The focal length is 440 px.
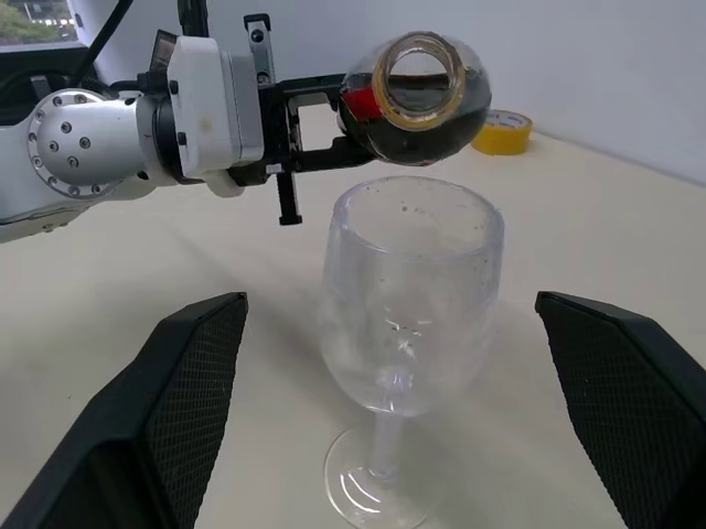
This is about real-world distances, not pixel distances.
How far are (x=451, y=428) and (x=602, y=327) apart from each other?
222 mm

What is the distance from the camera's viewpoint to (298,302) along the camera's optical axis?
1.216ft

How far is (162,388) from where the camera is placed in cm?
6.2

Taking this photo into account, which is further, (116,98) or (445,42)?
(116,98)

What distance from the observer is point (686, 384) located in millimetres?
62

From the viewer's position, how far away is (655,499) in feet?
0.212

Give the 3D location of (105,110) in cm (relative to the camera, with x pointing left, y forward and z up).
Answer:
(12.5, 22.0, 8.0)

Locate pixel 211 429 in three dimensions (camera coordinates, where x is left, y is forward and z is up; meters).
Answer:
(0.025, 0.078, -0.029)

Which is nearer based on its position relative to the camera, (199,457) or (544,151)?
(199,457)

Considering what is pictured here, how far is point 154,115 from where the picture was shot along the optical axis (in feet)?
0.711

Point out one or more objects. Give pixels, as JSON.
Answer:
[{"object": "wine glass", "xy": [410, 298]}]

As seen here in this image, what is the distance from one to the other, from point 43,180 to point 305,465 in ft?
0.707

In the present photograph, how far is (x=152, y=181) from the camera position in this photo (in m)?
0.239

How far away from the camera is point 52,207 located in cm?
23.6

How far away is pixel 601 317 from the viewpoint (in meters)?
0.080

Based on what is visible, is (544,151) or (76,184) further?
(544,151)
